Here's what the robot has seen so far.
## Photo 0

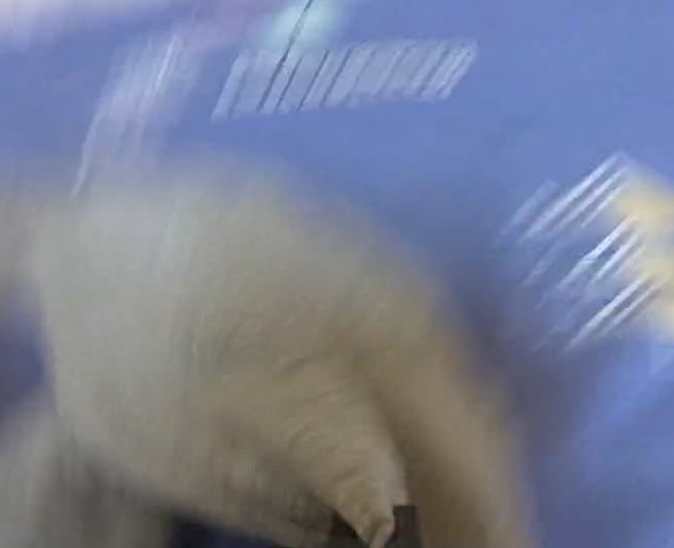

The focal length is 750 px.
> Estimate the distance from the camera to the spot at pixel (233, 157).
About 17.7in
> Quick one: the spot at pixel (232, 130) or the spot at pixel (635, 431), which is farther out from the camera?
The spot at pixel (232, 130)
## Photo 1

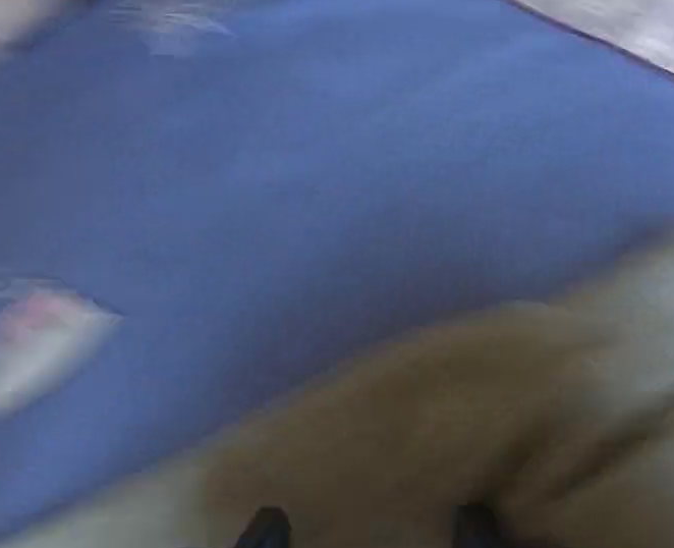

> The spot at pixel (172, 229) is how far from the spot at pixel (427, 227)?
About 5.6in
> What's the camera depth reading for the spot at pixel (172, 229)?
About 14.5in
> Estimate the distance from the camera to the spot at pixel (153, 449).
About 10.3in
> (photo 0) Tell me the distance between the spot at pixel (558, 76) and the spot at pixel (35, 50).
About 20.4in
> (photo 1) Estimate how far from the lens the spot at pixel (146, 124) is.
About 19.3in
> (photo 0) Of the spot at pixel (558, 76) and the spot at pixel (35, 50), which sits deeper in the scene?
The spot at pixel (35, 50)
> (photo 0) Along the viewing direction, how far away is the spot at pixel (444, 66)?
About 20.6in
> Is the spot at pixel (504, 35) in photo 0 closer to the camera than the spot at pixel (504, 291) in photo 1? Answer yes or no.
No
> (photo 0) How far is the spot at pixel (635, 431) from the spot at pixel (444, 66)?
About 13.7in
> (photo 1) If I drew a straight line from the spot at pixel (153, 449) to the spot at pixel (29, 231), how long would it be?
About 10.0in
